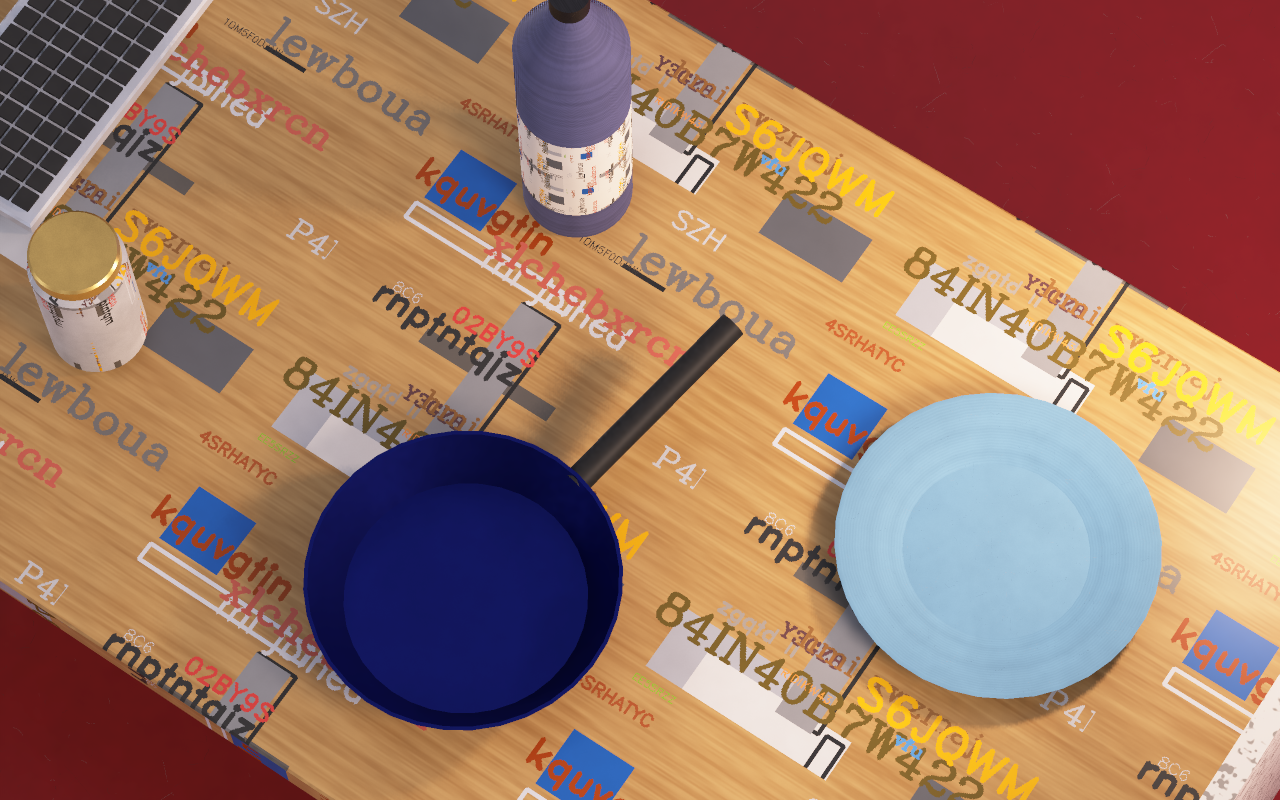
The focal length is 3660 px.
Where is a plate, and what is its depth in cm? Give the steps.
Position in the image: (998, 545)
Opposite edges: (839, 506), (1157, 585)
Apparent span = √((1157 − 839)² + (585 − 506)²) = 328 px
Real span ≈ 24.8 cm
Distance from the camera = focal length × real span / apparent span = 3660 × 24.8 / 328 = 276.7 cm
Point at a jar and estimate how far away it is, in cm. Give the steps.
Position in the image: (86, 291)
Opposite edges: (39, 307), (133, 275)
Apparent span = √((133 − 39)² + (307 − 275)²) = 99 px
Real span ≈ 7.4 cm
Distance from the camera = focal length × real span / apparent span = 3660 × 7.4 / 99 = 273.6 cm
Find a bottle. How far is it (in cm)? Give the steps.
Position in the image: (574, 115)
Opposite edges: (517, 119), (631, 117)
Apparent span = √((631 − 517)² + (119 − 117)²) = 114 px
Real span ≈ 8.6 cm
Distance from the camera = focal length × real span / apparent span = 3660 × 8.6 / 114 = 276.1 cm
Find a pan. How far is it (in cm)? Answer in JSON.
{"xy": [477, 566], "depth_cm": 279.0}
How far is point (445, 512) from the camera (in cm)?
280.8
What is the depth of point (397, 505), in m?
2.81
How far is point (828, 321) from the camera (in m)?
2.87
